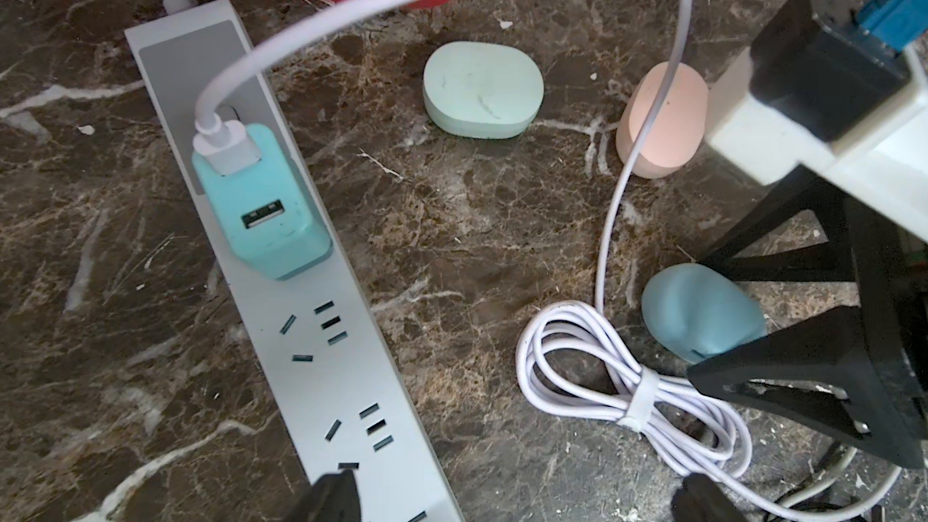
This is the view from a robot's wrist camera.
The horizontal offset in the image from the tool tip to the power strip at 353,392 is sixty-two millimetres to the left.
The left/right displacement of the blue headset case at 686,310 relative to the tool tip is eighty-two millimetres to the right.
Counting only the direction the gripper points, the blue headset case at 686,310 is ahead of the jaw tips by one hundred twenty-three millimetres.
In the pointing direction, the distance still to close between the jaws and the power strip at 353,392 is seventy-eight millimetres.
